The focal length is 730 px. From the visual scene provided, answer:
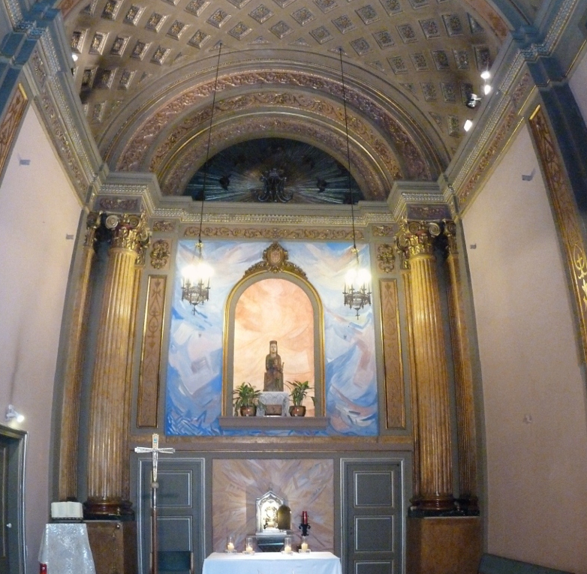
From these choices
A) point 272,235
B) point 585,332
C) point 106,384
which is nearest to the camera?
point 585,332

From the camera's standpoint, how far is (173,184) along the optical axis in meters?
12.1

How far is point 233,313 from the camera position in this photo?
1149 centimetres

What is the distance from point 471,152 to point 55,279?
581cm

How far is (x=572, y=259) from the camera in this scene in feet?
23.9

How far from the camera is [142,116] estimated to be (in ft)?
36.8

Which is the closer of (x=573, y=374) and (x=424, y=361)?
(x=573, y=374)

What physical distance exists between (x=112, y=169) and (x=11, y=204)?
3.38 m

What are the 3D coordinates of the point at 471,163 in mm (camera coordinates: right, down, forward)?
(2454, -1702, 10094)

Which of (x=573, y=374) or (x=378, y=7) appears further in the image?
(x=378, y=7)

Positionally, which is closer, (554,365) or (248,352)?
(554,365)

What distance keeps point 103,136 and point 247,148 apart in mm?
2622

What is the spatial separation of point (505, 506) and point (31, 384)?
19.9 feet

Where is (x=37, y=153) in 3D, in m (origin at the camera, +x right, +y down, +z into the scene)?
(-2.90, -1.51, 8.25)

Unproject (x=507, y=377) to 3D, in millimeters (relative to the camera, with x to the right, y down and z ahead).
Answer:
(2704, 1142, 9203)

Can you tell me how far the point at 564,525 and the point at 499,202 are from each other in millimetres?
3965

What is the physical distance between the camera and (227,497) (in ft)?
34.2

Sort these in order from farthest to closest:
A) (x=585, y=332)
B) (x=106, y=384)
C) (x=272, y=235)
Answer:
(x=272, y=235) → (x=106, y=384) → (x=585, y=332)

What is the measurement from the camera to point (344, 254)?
11.9 meters

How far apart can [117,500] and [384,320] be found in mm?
4756

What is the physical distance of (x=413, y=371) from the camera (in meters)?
10.8

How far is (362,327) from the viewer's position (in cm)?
1137

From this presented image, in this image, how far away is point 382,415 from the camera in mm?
10894
